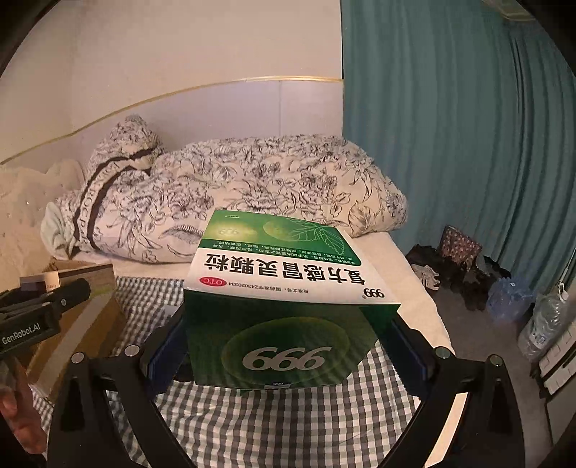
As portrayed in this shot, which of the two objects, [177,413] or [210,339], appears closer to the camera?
[210,339]

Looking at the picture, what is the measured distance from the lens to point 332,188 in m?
0.62

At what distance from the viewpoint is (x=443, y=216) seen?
1.38 metres

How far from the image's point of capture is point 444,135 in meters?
1.05

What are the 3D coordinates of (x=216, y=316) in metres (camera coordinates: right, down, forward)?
(-0.028, 0.029, 0.080)

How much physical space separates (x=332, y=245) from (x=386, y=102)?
1305 millimetres

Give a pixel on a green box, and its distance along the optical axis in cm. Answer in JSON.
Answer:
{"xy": [284, 324], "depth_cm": 8.6}

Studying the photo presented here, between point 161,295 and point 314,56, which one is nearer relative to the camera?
point 161,295

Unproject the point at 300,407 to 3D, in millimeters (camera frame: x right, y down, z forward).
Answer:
(17, 235, 253)

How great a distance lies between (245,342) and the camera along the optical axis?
8.9 cm

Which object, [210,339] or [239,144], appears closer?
[210,339]

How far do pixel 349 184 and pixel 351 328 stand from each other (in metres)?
0.60

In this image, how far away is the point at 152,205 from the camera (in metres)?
0.54

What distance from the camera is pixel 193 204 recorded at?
552 mm

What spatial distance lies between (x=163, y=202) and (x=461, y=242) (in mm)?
1903

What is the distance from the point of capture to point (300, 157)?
0.69 metres

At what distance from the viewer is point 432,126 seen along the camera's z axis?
103.9 cm

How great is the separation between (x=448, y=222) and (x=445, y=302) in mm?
641
